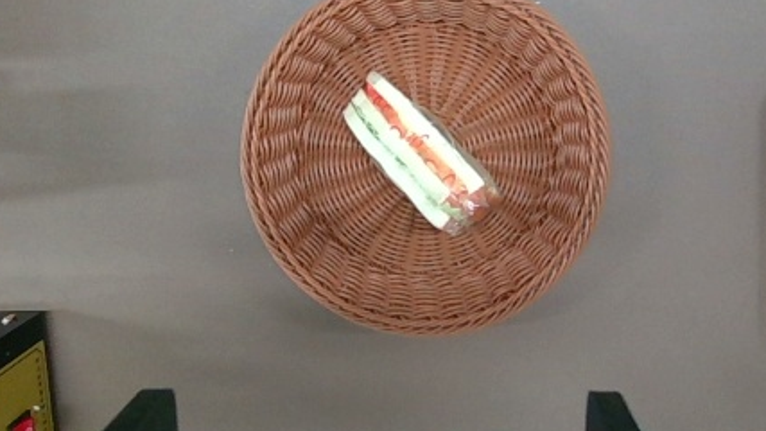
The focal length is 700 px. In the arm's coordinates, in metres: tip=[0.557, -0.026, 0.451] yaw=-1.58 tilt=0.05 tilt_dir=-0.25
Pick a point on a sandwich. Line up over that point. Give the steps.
Sandwich: pixel (420, 157)
Where the gripper would land: (414, 194)
Gap right in the image ~ 0.005 m
Gap up in the image ~ 0.026 m
Image right, in the arm's axes = (cos(yaw), sin(yaw)) = (cos(-1.58), sin(-1.58)) = (-0.009, -1.000)
Image up, in the arm's axes = (-sin(yaw), cos(yaw)) = (1.000, -0.009)
Move = gap right * image right + gap up * image up = 0.005 * (-0.009, -1.000) + 0.026 * (1.000, -0.009) = (0.026, -0.005) m
New position = tip + move = (0.557, -0.026) + (0.026, -0.005) = (0.583, -0.031) m
Distance to move = sqrt(0.026**2 + (-0.005)**2) = 0.026 m
Lined up before moving (within 0.02 m)? 0.026 >= 0.02, so no
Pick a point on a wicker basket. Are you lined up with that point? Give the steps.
Wicker basket: pixel (311, 259)
Where the gripper would land: (414, 194)
Gap right in the image ~ -0.088 m
Gap up in the image ~ -0.064 m
Image right, in the arm's axes = (cos(yaw), sin(yaw)) = (cos(-1.58), sin(-1.58)) = (-0.009, -1.000)
Image up, in the arm's axes = (-sin(yaw), cos(yaw)) = (1.000, -0.009)
Move = gap right * image right + gap up * image up = -0.088 * (-0.009, -1.000) + (-0.064) * (1.000, -0.009) = (-0.063, 0.089) m
New position = tip + move = (0.557, -0.026) + (-0.063, 0.089) = (0.494, 0.063) m
Distance to move = sqrt((-0.063)**2 + 0.089**2) = 0.109 m
Lined up (within 0.02 m)? 0.109 >= 0.02, so no
